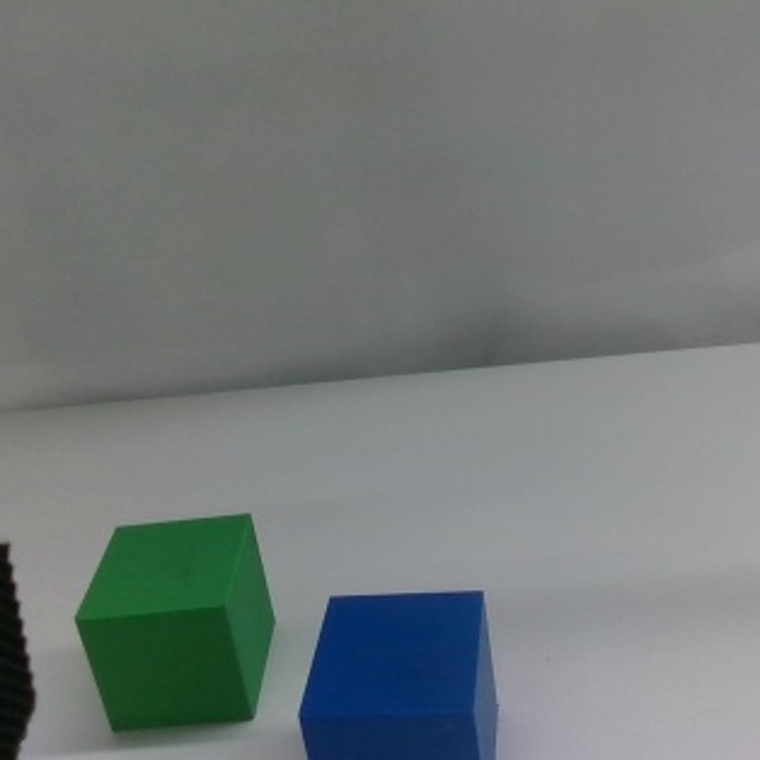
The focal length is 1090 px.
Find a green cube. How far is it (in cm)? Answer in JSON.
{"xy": [177, 618], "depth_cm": 35.6}
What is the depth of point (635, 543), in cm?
43.9
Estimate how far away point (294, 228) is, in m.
0.568
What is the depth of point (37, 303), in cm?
58.4
